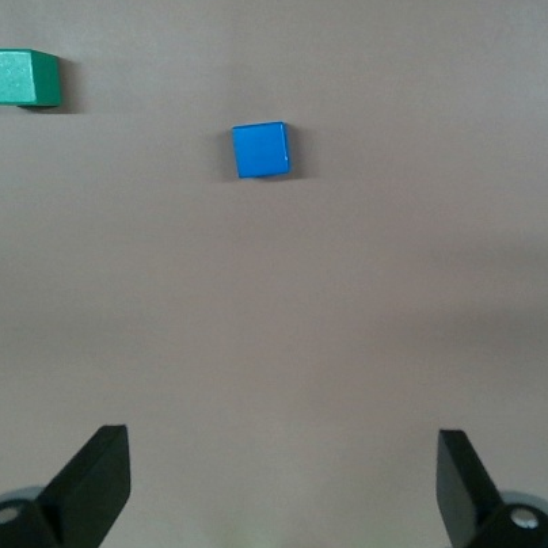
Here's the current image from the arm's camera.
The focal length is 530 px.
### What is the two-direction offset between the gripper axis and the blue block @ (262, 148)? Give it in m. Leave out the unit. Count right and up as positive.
-0.045, 0.117

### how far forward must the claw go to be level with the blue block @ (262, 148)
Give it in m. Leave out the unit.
0.358

